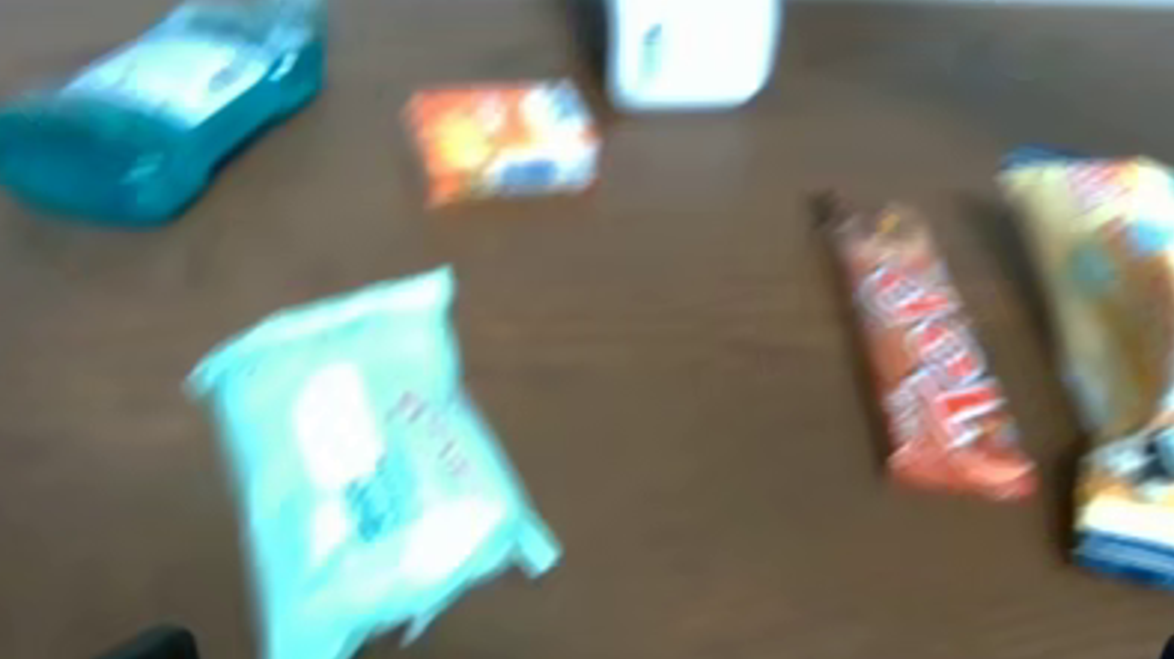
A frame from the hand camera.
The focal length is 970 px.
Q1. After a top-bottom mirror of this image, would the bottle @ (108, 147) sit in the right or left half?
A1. left

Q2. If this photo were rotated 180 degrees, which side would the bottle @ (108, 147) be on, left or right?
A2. right

